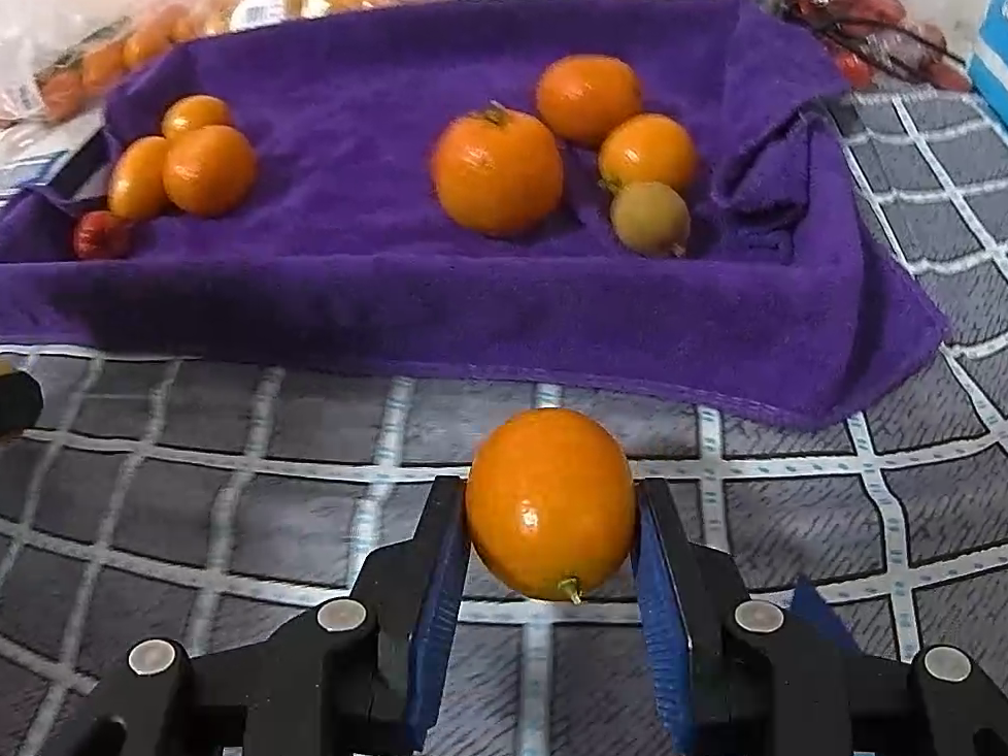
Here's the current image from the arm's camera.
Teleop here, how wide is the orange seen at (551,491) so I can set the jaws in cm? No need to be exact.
3 centimetres
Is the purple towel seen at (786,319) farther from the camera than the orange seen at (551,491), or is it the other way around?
the purple towel
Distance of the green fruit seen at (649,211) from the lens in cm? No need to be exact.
19 centimetres
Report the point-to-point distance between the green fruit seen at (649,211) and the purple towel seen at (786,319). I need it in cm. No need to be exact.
6 centimetres
